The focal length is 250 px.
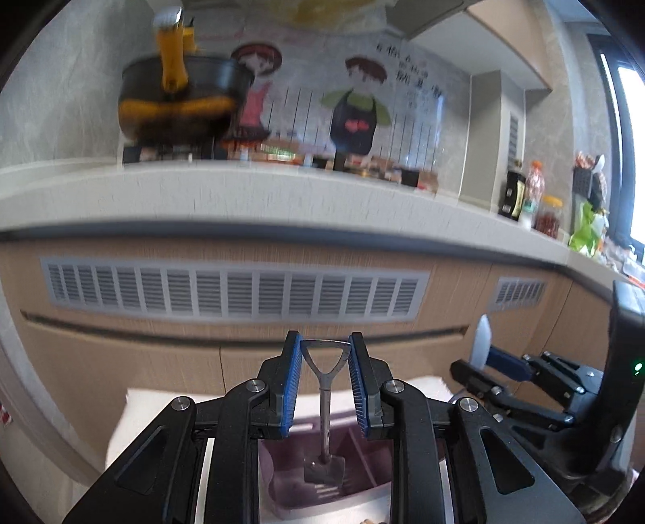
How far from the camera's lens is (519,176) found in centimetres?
65.1

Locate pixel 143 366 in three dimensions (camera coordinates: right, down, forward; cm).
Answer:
(-27.0, 14.1, 28.0)

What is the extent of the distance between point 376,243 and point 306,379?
8.96 inches

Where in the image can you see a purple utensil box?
(363, 443)

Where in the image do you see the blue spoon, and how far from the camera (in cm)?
[482, 341], 15.7 cm

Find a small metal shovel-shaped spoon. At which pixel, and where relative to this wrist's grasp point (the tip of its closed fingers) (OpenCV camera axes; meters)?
(325, 387), offset (0.001, 0.026, -0.010)

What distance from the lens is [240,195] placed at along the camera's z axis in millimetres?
216

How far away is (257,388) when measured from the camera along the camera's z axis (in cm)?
7.3

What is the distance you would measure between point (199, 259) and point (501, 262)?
1.597 ft

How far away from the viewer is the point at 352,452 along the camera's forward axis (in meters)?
0.203

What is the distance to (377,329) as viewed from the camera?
35.1 cm

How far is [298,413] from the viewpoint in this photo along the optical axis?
0.333m

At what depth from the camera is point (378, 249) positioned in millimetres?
301

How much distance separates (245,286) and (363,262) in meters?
0.145

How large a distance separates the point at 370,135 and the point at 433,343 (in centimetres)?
70.9

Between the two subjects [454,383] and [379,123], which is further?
[379,123]

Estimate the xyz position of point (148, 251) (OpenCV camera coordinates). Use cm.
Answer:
(-19.8, -2.4, 22.9)

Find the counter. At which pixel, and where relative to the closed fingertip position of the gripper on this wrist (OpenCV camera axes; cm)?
[242,198], offset (-7.6, -10.5, 8.6)

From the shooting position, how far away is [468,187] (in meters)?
0.880

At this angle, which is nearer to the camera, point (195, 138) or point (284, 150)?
point (195, 138)

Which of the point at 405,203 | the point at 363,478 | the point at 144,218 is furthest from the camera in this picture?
the point at 405,203
